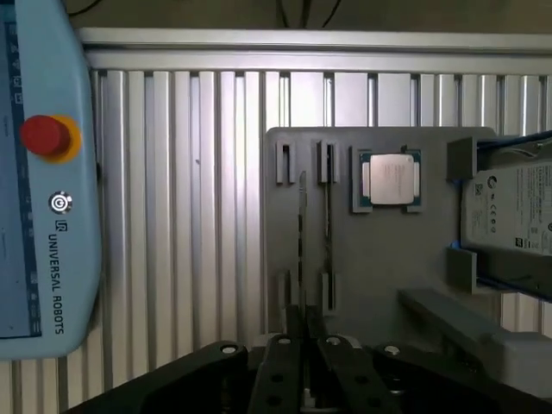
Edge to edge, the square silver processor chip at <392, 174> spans 0.048 m.
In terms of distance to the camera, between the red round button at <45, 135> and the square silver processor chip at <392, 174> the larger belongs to the square silver processor chip.
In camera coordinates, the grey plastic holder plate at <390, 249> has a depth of 0.299 m.
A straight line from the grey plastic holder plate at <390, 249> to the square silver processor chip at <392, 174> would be 0.066 m long.
